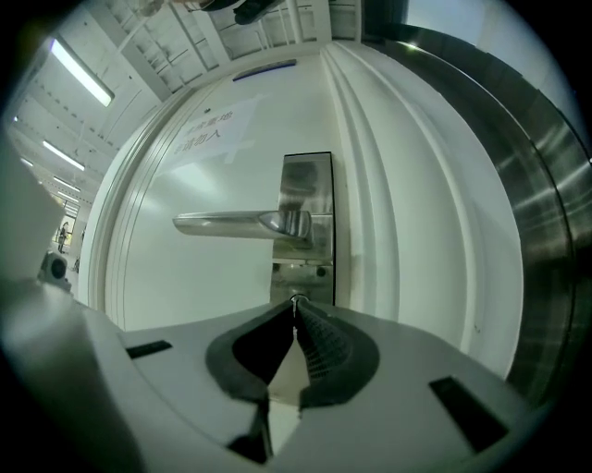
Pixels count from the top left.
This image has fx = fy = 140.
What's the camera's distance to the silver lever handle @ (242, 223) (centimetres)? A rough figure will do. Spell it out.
Ten centimetres.

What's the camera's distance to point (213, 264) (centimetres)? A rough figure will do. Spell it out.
Seventeen centimetres.

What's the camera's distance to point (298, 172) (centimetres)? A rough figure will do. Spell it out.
Eighteen centimetres.

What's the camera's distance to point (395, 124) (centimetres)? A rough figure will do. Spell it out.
Twelve centimetres.

